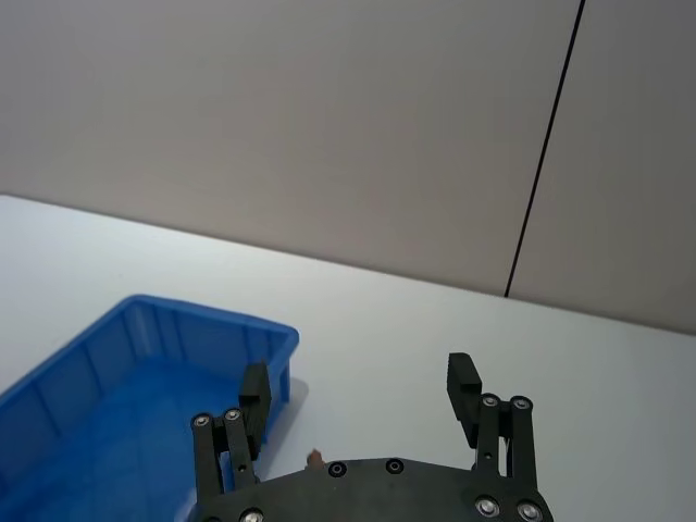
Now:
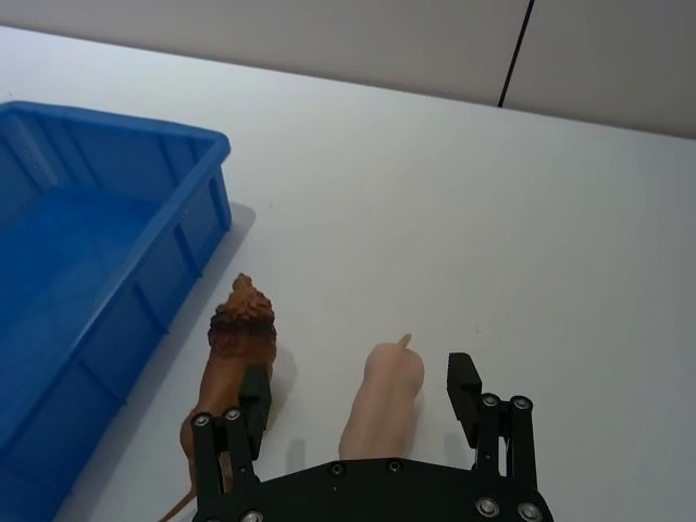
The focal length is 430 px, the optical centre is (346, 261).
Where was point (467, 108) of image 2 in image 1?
[479, 297]
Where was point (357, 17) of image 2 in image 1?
[389, 228]
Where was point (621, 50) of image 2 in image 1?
[597, 261]
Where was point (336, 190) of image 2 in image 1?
[375, 369]
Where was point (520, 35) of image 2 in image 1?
[517, 246]
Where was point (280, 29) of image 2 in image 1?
[328, 233]
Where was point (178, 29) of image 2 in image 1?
[248, 228]
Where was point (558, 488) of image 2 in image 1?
out of view
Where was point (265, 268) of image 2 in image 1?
[319, 437]
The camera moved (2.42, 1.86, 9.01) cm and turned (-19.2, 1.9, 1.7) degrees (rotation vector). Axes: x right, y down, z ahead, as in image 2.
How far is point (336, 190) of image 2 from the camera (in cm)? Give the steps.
In image 1: (375, 369)
Lens distortion: small
Without the rotation = (375, 369) rotated by (19.2, -1.9, -1.7) degrees = (361, 222)
Shift in y = 222 − 190 = 32 px
Pixels from centre = 222 − 261 = -39 px
Depth = (focal length × move down − pixels from centre × move ahead) / shift = (430 × 1.86 − (-39) × 9.01) / 32 = (799.8 − (-351.39)) / 32 = 1151.19 / 32 = 36.0 cm
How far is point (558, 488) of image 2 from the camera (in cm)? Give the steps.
In image 1: out of view, so can't triangulate
Depth by eye ≈ 21.5 cm
